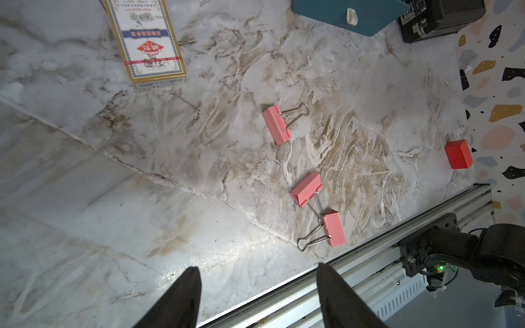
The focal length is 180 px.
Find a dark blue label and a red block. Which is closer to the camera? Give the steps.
Dark blue label: pixel (132, 33), depth ≈ 19.5 cm
Red block: pixel (456, 148), depth ≈ 42.7 cm
Compare the depths: 19.5 < 42.7
Closer: dark blue label
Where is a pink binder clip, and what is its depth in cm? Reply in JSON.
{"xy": [276, 122], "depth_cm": 25.6}
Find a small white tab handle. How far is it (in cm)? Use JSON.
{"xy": [350, 12], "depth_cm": 29.4}
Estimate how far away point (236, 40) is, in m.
0.258
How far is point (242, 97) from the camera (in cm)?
25.8
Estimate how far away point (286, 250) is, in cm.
27.5
